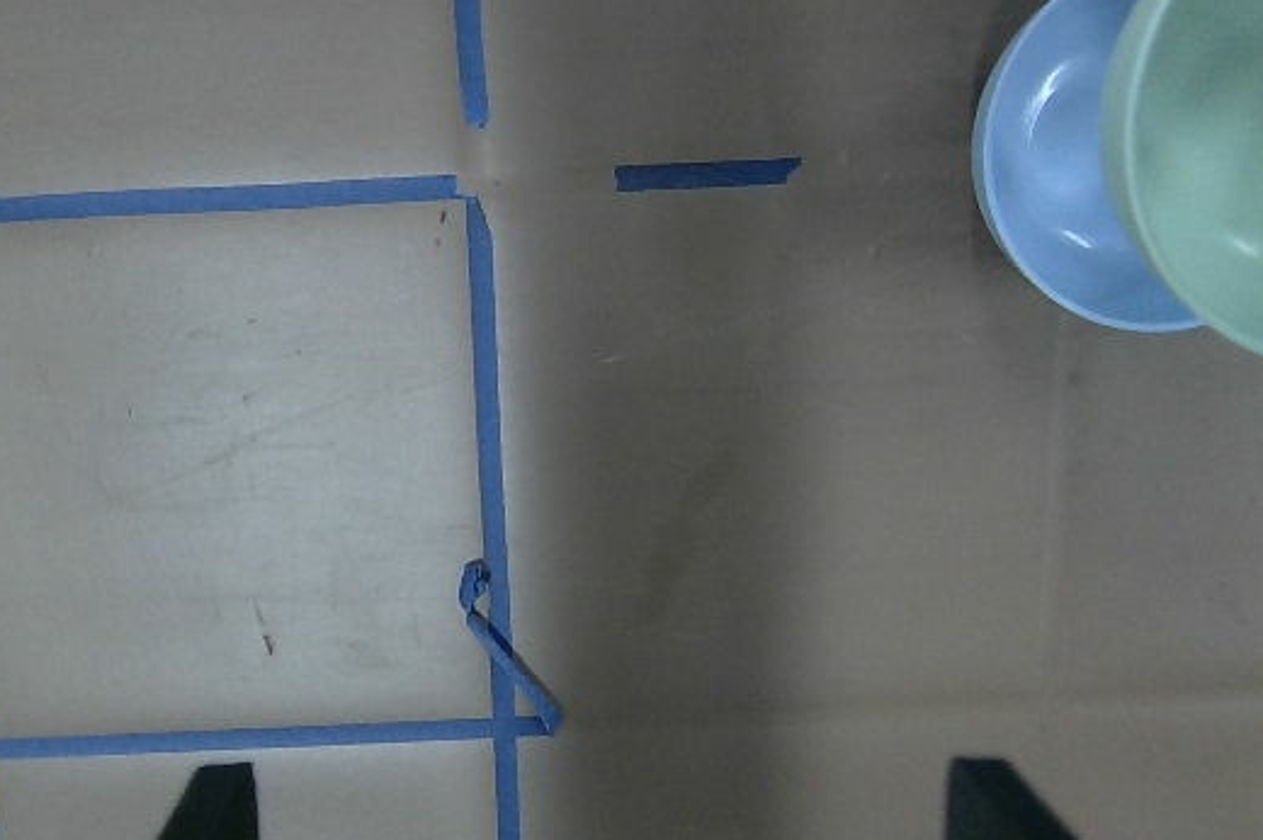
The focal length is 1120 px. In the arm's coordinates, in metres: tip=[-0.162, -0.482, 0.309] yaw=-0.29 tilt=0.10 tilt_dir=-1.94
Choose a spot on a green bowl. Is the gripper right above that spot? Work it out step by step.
Green bowl: pixel (1198, 91)
Where the gripper would land: (557, 355)
Error right in the image ~ 0.212 m
Error up in the image ~ 0.103 m
Image right, in the arm's axes = (cos(yaw), sin(yaw)) = (cos(-0.29), sin(-0.29)) = (0.958, -0.286)
Image up, in the arm's axes = (-sin(yaw), cos(yaw)) = (0.286, 0.958)
Move = error right * image right + error up * image up = 0.212 * (0.958, -0.286) + 0.103 * (0.286, 0.958) = (0.233, 0.038) m
Goal = tip + move = (-0.162, -0.482) + (0.233, 0.038) = (0.071, -0.444) m
Distance to move = sqrt(0.233**2 + 0.038**2) = 0.236 m
Lined up (within 0.02 m)? 0.236 >= 0.02, so no
